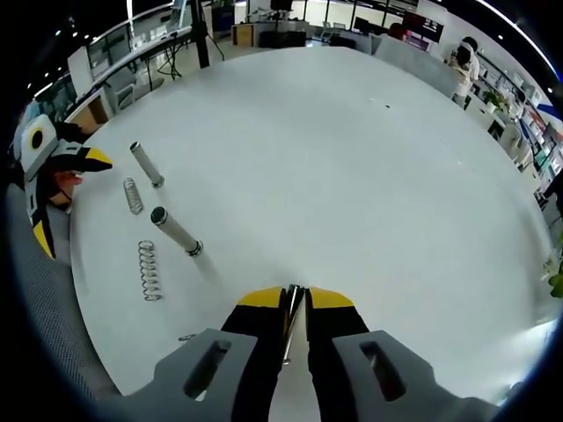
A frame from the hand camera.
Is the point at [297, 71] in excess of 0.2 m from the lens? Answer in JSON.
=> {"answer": true}
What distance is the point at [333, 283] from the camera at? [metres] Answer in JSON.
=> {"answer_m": 0.131}
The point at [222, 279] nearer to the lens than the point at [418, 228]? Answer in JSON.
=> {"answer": true}
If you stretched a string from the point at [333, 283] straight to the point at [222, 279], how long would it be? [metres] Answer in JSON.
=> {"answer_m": 0.085}
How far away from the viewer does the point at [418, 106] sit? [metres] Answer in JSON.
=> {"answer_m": 0.336}
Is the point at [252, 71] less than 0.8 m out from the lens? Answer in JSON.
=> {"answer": true}
